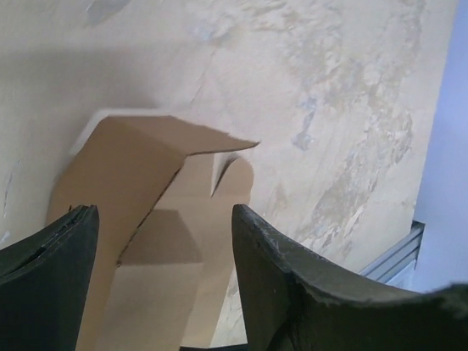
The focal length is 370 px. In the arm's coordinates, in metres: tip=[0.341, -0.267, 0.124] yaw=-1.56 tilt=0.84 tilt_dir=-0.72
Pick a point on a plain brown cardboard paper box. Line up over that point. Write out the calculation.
Plain brown cardboard paper box: at (118, 177)
Where the gripper would land: (130, 193)
Error right in the picture ≈ 0.003 m
Error up in the picture ≈ 0.003 m
Picture right, in the arm's axes = (cos(yaw), sin(yaw)) = (cos(-1.56), sin(-1.56)) = (0.011, -1.000)
Picture up, in the arm's axes = (-sin(yaw), cos(yaw)) = (1.000, 0.011)
Move = error right · picture right + error up · picture up = 0.003 · (0.011, -1.000) + 0.003 · (1.000, 0.011) = (0.003, -0.003) m
Target = tip + move = (0.341, -0.267) + (0.003, -0.003) = (0.344, -0.270) m
Length of the move = √(0.003² + (-0.003)²) = 0.004 m
Lined up already (within 0.02 m)? 0.004 < 0.02, so yes
